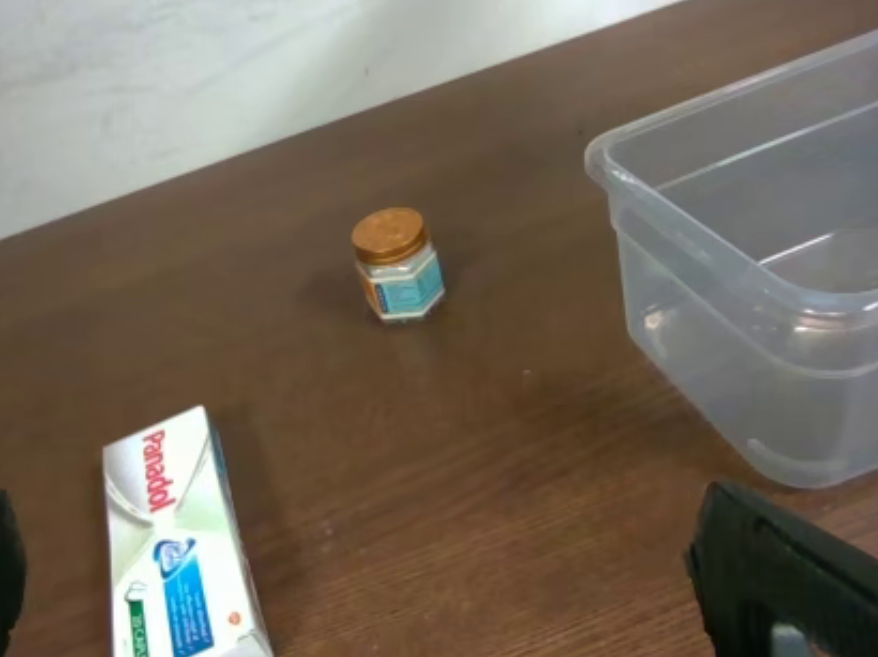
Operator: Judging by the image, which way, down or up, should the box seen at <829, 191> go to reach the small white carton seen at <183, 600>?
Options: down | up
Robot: down
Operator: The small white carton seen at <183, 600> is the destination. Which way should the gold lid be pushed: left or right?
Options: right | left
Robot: left
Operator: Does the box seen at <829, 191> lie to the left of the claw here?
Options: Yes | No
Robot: No
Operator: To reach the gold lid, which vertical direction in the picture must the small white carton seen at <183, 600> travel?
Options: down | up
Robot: up
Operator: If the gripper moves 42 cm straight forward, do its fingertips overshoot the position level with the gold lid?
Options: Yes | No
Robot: Yes
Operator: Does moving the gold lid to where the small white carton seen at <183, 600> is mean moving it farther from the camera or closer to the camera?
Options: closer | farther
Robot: closer
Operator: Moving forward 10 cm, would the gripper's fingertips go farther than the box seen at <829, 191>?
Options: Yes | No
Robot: No
